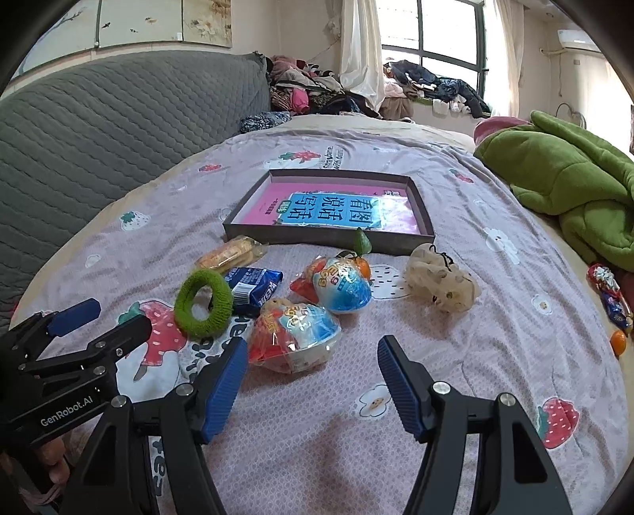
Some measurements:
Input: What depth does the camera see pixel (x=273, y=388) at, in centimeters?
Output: 17.6 cm.
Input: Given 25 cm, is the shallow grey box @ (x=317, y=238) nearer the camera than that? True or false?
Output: False.
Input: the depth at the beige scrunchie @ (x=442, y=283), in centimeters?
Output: It's about 20.6 cm away.
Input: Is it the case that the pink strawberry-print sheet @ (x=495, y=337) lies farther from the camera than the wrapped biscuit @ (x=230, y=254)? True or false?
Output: False.
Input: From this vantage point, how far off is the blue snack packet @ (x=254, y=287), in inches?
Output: About 9.7 in.
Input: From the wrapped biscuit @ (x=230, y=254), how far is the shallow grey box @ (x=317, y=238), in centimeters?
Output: About 11.6 cm apart.
